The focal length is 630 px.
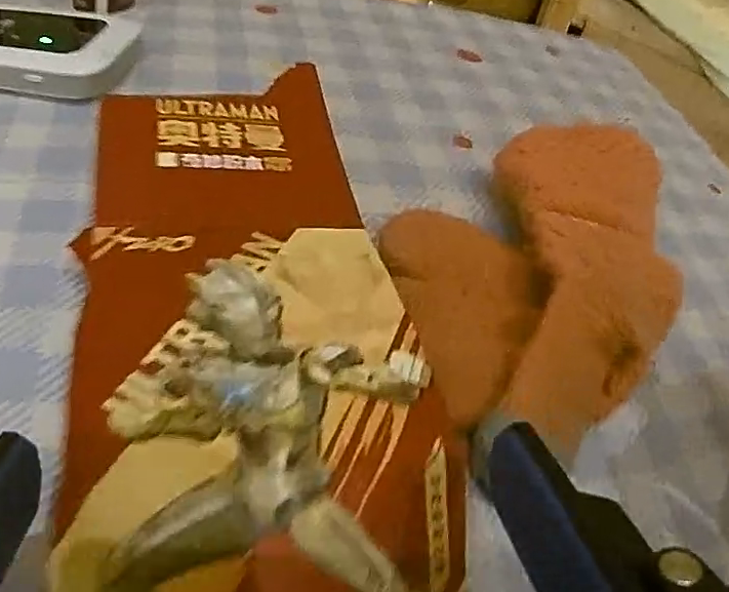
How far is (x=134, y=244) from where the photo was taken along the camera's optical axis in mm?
162

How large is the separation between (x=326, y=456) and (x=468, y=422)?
4.1cm

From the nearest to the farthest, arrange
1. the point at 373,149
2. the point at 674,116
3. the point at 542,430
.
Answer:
1. the point at 542,430
2. the point at 373,149
3. the point at 674,116

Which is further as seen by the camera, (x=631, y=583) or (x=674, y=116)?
(x=674, y=116)

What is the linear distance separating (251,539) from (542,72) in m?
0.318

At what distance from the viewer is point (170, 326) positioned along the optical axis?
14.3cm

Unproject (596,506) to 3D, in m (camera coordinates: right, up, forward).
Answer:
(0.037, -0.033, 0.091)

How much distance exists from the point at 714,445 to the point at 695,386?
0.024m

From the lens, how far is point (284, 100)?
0.744ft

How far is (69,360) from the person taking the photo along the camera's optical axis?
0.146 metres

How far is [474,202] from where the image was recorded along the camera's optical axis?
0.234 m

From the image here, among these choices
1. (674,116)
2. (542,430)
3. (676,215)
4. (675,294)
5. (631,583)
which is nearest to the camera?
(631,583)

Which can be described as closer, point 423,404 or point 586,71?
point 423,404

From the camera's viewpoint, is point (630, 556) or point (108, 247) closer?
point (630, 556)

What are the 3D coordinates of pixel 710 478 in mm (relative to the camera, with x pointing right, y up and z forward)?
(111, -57, 172)

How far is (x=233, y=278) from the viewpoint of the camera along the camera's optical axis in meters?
0.157

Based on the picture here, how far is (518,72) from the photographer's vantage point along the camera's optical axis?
33.5 cm

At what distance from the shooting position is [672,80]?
1178 mm

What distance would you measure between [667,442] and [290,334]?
0.123 metres

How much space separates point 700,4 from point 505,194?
118.0 centimetres

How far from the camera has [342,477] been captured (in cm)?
12.5

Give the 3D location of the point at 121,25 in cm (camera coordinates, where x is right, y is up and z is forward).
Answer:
(-10.1, 11.7, 23.8)

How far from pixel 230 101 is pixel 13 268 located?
100 millimetres
